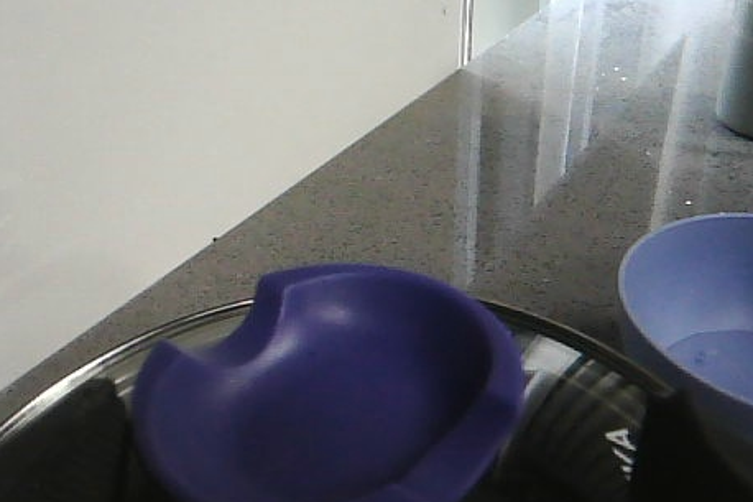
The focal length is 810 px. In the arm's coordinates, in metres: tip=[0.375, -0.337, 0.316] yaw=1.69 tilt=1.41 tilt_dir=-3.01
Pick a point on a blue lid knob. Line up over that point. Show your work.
Blue lid knob: at (331, 402)
Spot straight below the gripper: (388, 481)
Offset right in the image ≈ -0.010 m
Offset up in the image ≈ 0.017 m
Image right, in the arm's axes = (cos(yaw), sin(yaw)) = (cos(1.69), sin(1.69)) = (-0.119, 0.993)
Image up, in the arm's axes = (-sin(yaw), cos(yaw)) = (-0.993, -0.119)
Move = offset right × image right + offset up × image up = -0.010 × (-0.119, 0.993) + 0.017 × (-0.993, -0.119) = (-0.016, -0.012) m
New position = tip + move = (0.375, -0.337) + (-0.016, -0.012) = (0.359, -0.349) m
Length of the move = √((-0.016)² + (-0.012)²) = 0.02000 m
Lined up before moving (within 0.02 m)? 0.02000 ≥ 0.02, so no
